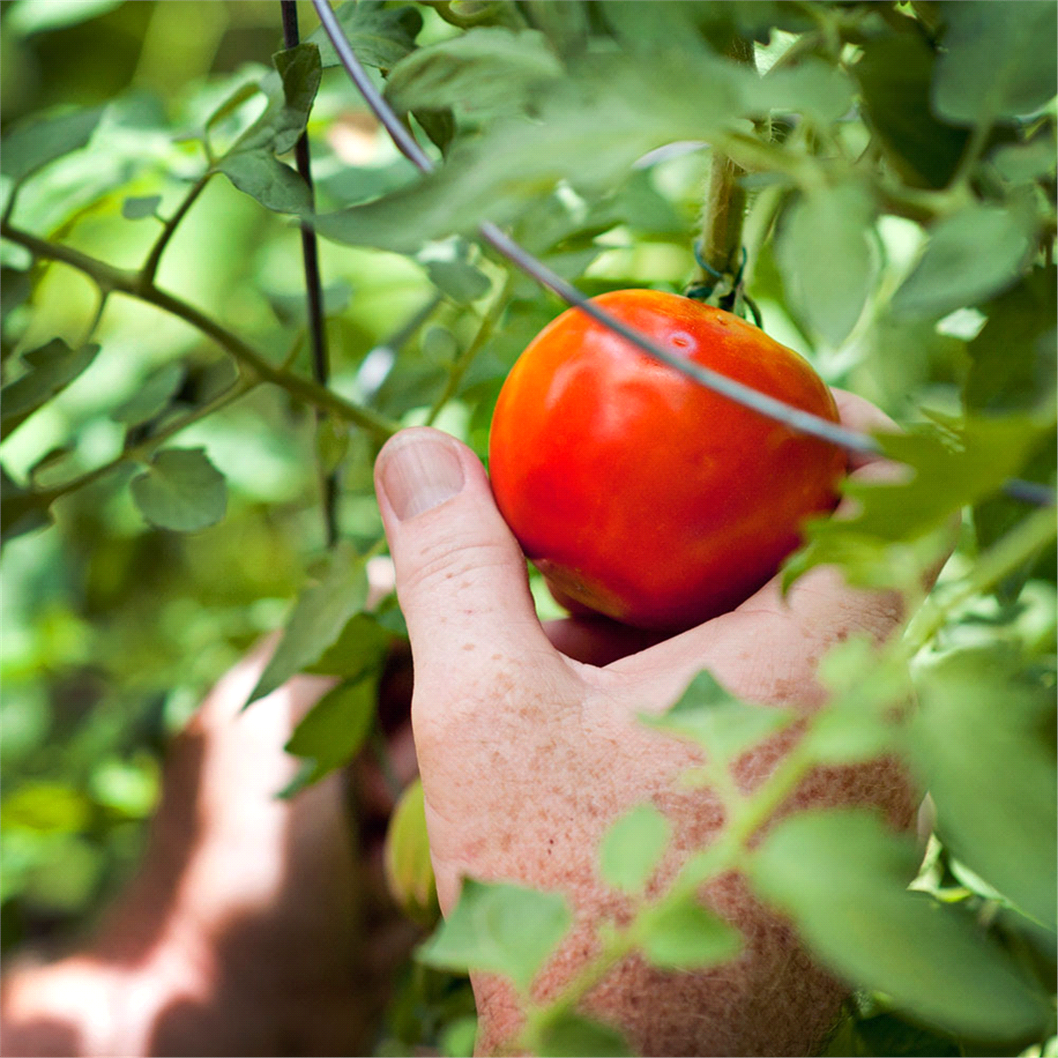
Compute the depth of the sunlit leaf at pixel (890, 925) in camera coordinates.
The depth is 0.233 m.

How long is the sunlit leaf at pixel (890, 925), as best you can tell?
I make the sunlit leaf at pixel (890, 925) about 0.049 m.

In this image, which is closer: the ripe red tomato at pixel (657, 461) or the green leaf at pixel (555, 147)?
The green leaf.

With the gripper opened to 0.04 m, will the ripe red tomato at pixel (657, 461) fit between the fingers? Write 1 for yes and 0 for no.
0

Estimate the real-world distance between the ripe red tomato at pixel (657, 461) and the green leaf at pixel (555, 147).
They're about 0.117 m apart.

